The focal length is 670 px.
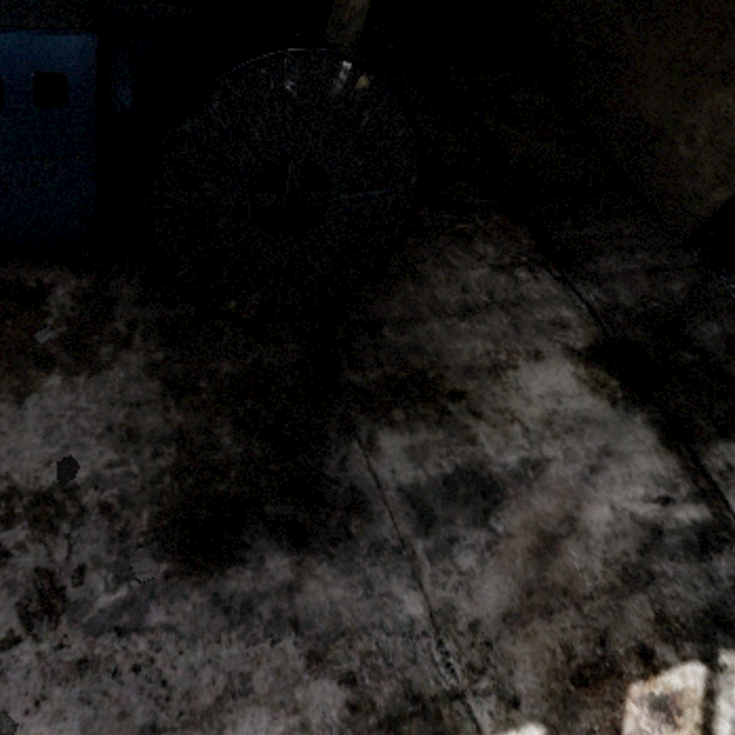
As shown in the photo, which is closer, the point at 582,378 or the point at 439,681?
the point at 439,681

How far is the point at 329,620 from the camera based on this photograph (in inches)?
177

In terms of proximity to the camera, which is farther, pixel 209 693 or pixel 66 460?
pixel 66 460

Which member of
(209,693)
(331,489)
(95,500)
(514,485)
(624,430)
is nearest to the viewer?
(209,693)

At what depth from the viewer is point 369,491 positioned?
16.6 feet

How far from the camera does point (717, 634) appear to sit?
544 centimetres

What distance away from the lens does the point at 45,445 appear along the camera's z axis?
172 inches

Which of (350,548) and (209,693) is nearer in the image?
(209,693)

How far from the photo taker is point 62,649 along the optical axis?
12.6ft

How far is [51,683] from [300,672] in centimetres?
142

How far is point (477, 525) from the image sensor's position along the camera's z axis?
17.1 feet

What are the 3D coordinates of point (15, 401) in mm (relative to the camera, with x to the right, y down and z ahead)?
(-2452, 238, 4439)

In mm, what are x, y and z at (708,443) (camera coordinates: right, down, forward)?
(2826, 575, 6456)

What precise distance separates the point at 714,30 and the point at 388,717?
7.20 meters

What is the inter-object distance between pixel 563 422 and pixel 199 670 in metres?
3.49

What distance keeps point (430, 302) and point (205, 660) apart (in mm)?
3518

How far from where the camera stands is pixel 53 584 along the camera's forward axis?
3.98 meters

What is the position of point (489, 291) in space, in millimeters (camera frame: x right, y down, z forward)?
(1111, -757, 6620)

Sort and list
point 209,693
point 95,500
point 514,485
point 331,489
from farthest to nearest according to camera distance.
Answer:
1. point 514,485
2. point 331,489
3. point 95,500
4. point 209,693

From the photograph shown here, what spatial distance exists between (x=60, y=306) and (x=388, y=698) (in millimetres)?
3484

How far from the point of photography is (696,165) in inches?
307

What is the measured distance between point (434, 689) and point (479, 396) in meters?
2.24

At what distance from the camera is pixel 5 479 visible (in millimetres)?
4164
